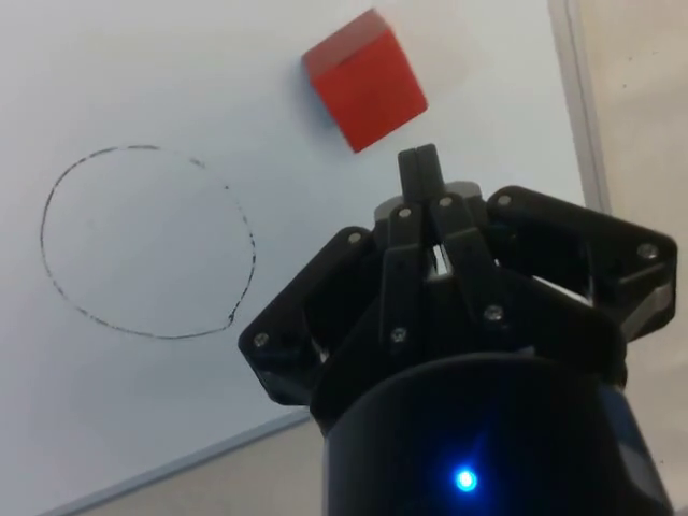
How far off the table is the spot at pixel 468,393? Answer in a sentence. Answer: Measured up from the table, the spot at pixel 468,393 is at 0.308 m.
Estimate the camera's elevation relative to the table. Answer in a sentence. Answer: The camera is 0.385 m above the table.
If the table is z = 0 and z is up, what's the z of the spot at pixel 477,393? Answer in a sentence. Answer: Measured up from the table, the spot at pixel 477,393 is at 0.309 m.
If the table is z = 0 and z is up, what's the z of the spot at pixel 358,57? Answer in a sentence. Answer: Measured up from the table, the spot at pixel 358,57 is at 0.051 m.
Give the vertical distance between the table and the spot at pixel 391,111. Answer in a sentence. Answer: Relative to the table, the height of the spot at pixel 391,111 is 0.050 m.
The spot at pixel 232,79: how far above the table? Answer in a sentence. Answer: Relative to the table, the height of the spot at pixel 232,79 is 0.000 m.
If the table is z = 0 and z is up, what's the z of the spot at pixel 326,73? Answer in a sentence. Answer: Relative to the table, the height of the spot at pixel 326,73 is 0.051 m.
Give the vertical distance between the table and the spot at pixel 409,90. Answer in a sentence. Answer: The spot at pixel 409,90 is 0.050 m above the table.
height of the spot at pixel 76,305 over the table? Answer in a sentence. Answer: Relative to the table, the height of the spot at pixel 76,305 is 0.000 m.
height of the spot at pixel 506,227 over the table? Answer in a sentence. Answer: The spot at pixel 506,227 is 0.235 m above the table.
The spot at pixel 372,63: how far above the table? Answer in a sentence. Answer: The spot at pixel 372,63 is 0.051 m above the table.
